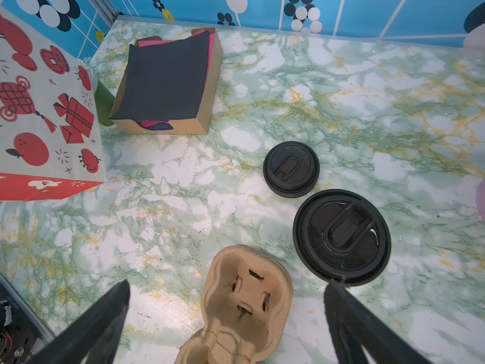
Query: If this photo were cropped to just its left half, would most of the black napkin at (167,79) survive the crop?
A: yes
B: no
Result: A
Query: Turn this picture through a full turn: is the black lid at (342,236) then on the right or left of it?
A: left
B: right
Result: B
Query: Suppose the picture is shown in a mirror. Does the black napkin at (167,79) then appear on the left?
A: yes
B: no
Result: B
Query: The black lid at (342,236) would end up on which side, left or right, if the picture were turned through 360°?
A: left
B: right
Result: B
